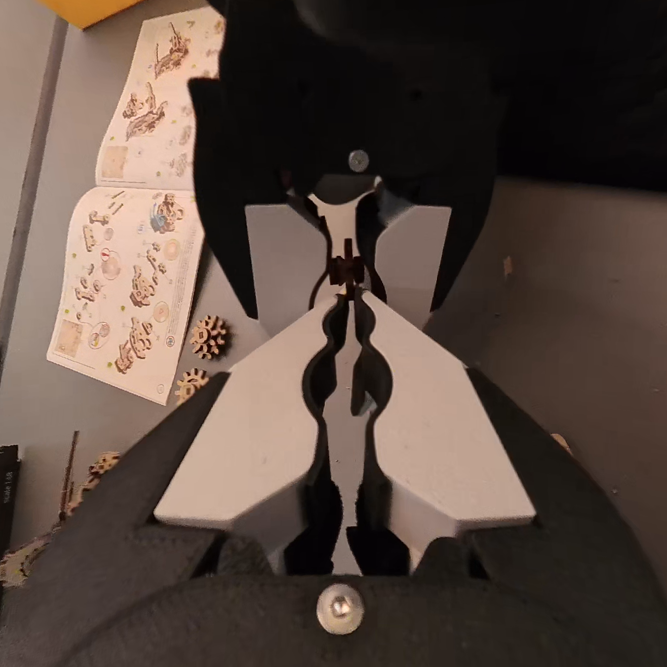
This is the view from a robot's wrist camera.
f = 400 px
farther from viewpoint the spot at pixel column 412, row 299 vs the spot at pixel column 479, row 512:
The spot at pixel column 412, row 299
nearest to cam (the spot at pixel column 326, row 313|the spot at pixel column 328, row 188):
The spot at pixel column 326, row 313
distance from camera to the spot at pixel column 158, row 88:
0.33 m
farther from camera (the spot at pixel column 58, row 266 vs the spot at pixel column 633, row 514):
The spot at pixel column 58, row 266
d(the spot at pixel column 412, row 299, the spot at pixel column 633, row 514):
0.13 m
